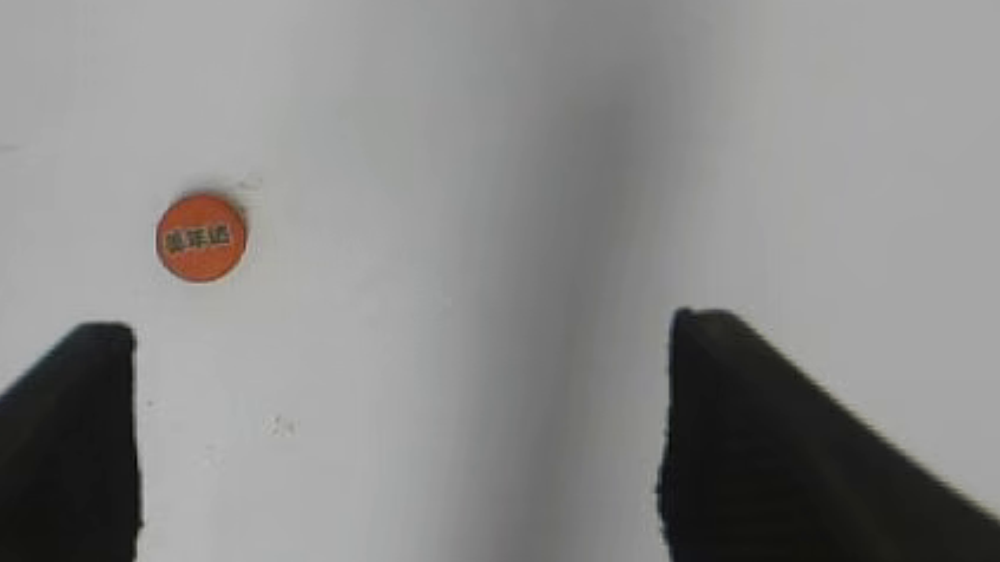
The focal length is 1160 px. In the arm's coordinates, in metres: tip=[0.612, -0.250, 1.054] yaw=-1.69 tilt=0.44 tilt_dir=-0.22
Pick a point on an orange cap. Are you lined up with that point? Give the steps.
Orange cap: pixel (202, 234)
Where the gripper would land: (356, 251)
Error right in the image ≈ -0.051 m
Error up in the image ≈ 0.006 m
Image right, in the arm's axes = (cos(yaw), sin(yaw)) = (cos(-1.69), sin(-1.69)) = (-0.119, -0.993)
Image up, in the arm's axes = (-sin(yaw), cos(yaw)) = (0.993, -0.119)
Move = error right * image right + error up * image up = -0.051 * (-0.119, -0.993) + 0.006 * (0.993, -0.119) = (0.012, 0.050) m
Target = tip + move = (0.612, -0.250) + (0.012, 0.050) = (0.624, -0.200) m
Length of the move = sqrt(0.012^2 + 0.050^2) = 0.051 m
Lined up (within 0.02 m)? 0.051 >= 0.02, so no
